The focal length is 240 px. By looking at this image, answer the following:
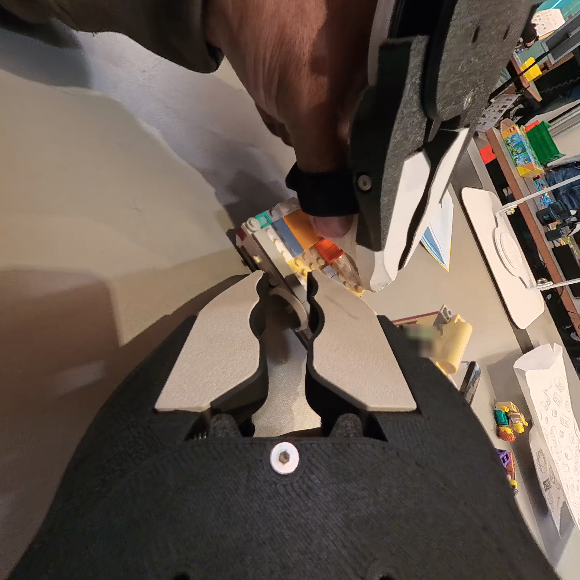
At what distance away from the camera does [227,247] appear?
6.01 inches

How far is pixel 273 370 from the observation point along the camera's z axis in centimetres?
14.6

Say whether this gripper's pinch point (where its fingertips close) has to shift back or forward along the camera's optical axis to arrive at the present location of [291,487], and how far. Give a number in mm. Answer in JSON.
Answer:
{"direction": "back", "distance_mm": 99}

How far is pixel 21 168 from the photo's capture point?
111 mm

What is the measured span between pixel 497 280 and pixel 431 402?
15.27 inches

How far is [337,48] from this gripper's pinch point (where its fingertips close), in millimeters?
98

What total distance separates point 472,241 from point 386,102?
0.360 m

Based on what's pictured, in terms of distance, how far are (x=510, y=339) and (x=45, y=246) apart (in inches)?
18.49

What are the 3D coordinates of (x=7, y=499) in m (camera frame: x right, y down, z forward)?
(-0.098, 0.073, 0.084)

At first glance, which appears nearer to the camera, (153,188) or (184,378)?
(184,378)

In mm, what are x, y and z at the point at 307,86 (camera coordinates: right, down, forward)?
(6, -75, 90)

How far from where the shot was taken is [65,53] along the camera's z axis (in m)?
0.133

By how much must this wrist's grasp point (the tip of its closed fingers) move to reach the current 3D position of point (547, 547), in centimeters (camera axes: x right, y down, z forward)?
(25.6, 26.3, 9.7)

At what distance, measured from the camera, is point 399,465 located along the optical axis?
0.049 meters

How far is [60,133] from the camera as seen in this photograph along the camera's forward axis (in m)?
0.122

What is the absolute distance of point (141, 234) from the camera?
0.423 feet

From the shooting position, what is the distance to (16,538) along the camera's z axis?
0.083 metres

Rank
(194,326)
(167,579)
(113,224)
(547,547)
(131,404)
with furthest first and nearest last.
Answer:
1. (547,547)
2. (113,224)
3. (194,326)
4. (131,404)
5. (167,579)

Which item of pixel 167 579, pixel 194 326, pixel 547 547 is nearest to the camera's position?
pixel 167 579

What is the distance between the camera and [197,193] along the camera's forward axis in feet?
0.498

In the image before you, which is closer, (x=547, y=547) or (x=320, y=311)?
(x=320, y=311)

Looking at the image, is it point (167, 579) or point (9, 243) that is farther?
point (9, 243)

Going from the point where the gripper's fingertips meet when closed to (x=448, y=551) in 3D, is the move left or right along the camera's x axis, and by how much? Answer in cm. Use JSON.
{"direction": "right", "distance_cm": 2.6}

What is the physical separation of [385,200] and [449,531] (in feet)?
0.301

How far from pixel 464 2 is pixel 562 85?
5622 mm

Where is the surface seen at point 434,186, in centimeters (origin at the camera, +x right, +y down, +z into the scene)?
(7.4, -5.3, 12.3)

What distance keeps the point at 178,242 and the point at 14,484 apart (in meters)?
0.114
